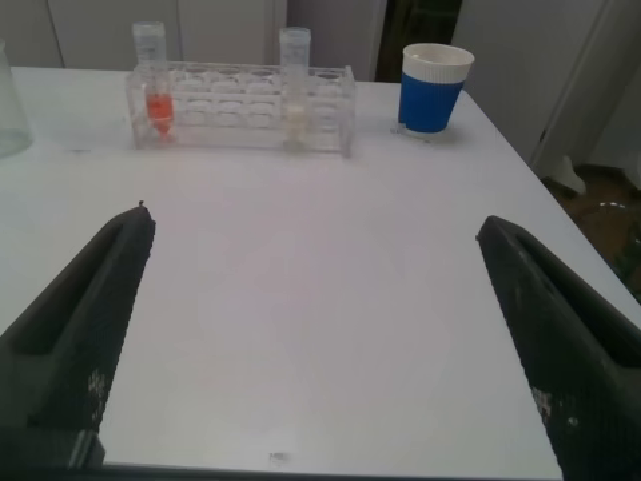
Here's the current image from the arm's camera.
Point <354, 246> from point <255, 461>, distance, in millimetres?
190 mm
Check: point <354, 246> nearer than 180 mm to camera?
No
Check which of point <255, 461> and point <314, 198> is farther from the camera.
Point <314, 198>
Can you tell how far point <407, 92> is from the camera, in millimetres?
506 mm
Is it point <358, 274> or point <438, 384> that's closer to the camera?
Point <438, 384>
